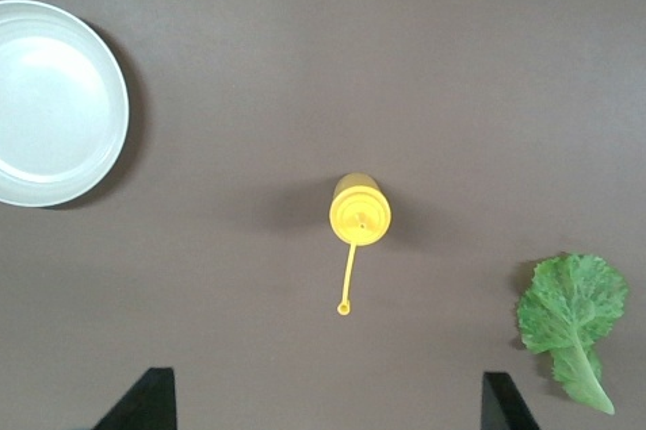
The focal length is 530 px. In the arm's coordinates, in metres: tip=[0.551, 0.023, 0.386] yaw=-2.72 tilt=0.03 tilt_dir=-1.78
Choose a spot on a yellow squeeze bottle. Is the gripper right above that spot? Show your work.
Yellow squeeze bottle: at (359, 214)
Spot straight below the gripper: (346, 241)
Error right in the image: about 0.011 m
Error up in the image: about 0.021 m
Image right, in the arm's axes = (cos(yaw), sin(yaw)) = (cos(-2.72), sin(-2.72)) = (-0.912, -0.409)
Image up, in the arm's axes = (-sin(yaw), cos(yaw)) = (0.409, -0.912)
Move = error right * image right + error up * image up = 0.011 * (-0.912, -0.409) + 0.021 * (0.409, -0.912) = (-0.001, -0.024) m
Target = tip + move = (0.551, 0.023) + (-0.001, -0.024) = (0.550, -0.001) m
Distance to move = sqrt((-0.001)^2 + (-0.024)^2) = 0.024 m
Lined up (within 0.02 m)? 0.024 >= 0.02, so no
